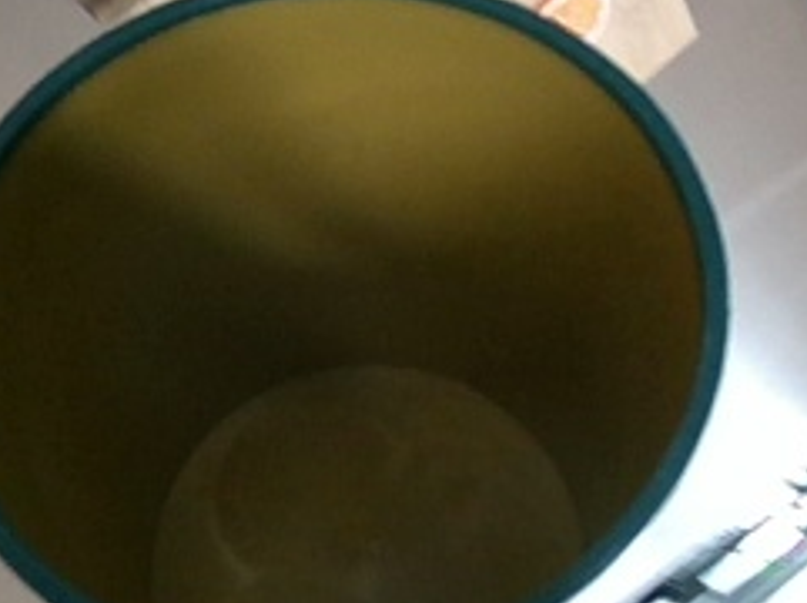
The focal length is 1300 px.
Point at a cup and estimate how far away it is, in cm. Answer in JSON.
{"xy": [326, 333], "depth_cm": 21.0}
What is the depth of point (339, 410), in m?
0.220
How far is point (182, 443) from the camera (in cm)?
20.8
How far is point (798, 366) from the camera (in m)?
1.446
